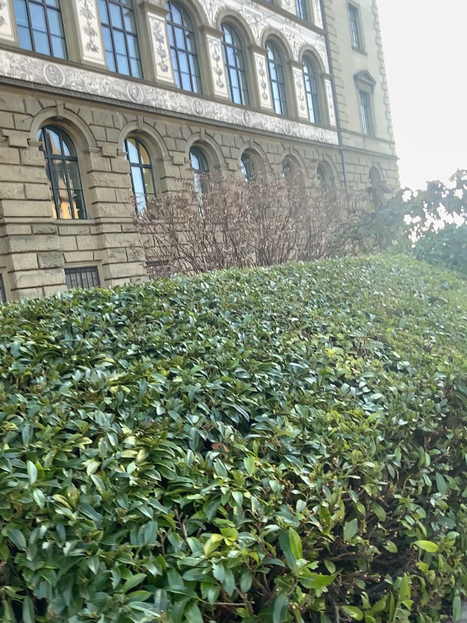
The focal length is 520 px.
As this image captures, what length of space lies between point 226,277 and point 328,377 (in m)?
1.15

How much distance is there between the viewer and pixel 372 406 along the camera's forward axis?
2084mm

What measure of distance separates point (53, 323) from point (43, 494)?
90cm

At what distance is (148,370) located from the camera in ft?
6.39

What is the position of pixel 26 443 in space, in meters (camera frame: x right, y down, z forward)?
(-0.60, 0.40, 1.51)

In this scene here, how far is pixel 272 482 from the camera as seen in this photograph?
1.56m

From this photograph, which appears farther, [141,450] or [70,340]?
[70,340]

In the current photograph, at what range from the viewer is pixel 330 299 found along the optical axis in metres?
3.10

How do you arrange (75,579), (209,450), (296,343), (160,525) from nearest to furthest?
(75,579) < (160,525) < (209,450) < (296,343)

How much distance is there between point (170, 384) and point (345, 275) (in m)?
2.08

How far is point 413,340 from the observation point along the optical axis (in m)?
2.81

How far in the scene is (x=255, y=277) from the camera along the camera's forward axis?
125 inches

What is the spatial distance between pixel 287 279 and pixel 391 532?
1664 mm

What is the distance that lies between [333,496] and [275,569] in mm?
348

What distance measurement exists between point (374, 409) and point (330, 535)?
22.1 inches

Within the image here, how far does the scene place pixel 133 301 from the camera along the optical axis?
8.05ft

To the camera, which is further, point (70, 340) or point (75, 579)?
point (70, 340)

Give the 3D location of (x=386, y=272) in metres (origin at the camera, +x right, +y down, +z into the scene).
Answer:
(1.18, -0.24, 3.94)

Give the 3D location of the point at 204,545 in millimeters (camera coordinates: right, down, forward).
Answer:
(-70, 598, 1285)

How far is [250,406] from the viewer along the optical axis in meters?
1.94

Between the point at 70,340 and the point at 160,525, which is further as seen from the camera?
the point at 70,340

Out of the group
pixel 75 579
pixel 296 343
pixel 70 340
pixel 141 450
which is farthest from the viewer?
pixel 296 343

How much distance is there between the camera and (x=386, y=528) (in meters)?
1.89
